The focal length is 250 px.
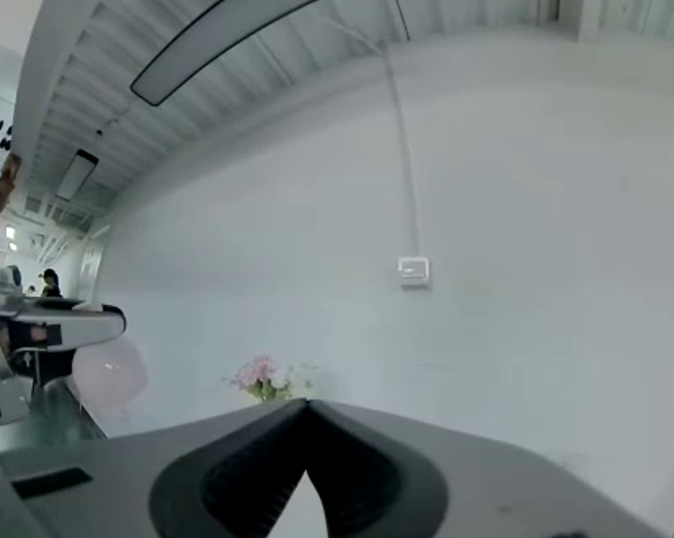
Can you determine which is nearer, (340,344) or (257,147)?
(340,344)

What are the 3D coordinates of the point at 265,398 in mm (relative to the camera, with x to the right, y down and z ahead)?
(-169, 317, 535)

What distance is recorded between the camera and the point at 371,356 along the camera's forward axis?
28.67 inches

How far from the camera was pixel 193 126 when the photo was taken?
1604 millimetres

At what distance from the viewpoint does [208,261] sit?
1149mm

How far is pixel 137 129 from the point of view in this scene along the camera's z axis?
4.944 ft

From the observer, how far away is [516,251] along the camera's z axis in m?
0.651

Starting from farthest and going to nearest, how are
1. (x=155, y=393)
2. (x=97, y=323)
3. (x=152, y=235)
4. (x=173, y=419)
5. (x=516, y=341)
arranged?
1. (x=152, y=235)
2. (x=155, y=393)
3. (x=173, y=419)
4. (x=516, y=341)
5. (x=97, y=323)

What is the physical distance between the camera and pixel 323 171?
1009 millimetres

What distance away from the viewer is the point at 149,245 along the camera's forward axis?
4.913 ft

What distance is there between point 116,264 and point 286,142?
1932 mm

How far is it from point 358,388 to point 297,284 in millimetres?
423

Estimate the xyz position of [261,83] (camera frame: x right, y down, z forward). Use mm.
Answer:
(-451, -1206, 1325)

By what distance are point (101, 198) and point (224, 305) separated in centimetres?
303.3

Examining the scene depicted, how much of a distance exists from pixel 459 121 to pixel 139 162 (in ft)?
8.921

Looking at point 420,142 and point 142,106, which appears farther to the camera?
point 142,106

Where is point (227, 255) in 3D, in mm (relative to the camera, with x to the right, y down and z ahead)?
(-522, -69, 1101)

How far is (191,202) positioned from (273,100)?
850 mm

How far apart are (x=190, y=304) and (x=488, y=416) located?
4.321ft

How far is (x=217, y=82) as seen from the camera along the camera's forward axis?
126.0 centimetres

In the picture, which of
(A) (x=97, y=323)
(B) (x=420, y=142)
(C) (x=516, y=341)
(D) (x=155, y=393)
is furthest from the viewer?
(D) (x=155, y=393)

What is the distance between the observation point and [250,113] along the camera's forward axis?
142.2 centimetres

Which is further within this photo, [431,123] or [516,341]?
[431,123]
